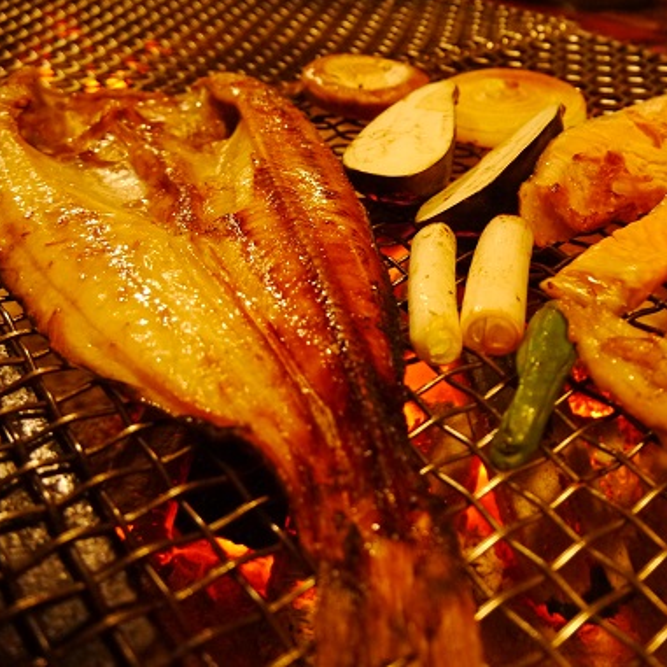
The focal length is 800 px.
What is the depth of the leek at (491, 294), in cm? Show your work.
Opposite edges: (502, 215), (489, 355)
Real span ≈ 4.3 cm
Apparent span = √((502 - 489)² + (355 - 215)²) = 141 px
Distance = focal length × real span / apparent span = 800 × 4.3 / 141 = 24.4 cm
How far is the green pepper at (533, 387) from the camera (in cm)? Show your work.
Opposite edges: (561, 312), (498, 469)
Real span ≈ 4.4 cm
Apparent span = √((561 - 498)² + (469 - 312)²) = 169 px
Distance = focal length × real span / apparent span = 800 × 4.4 / 169 = 20.8 cm
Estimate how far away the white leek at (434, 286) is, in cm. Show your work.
Opposite edges: (428, 224), (436, 366)
Real span ≈ 4.4 cm
Apparent span = √((436 - 428)² + (366 - 224)²) = 142 px
Distance = focal length × real span / apparent span = 800 × 4.4 / 142 = 24.8 cm
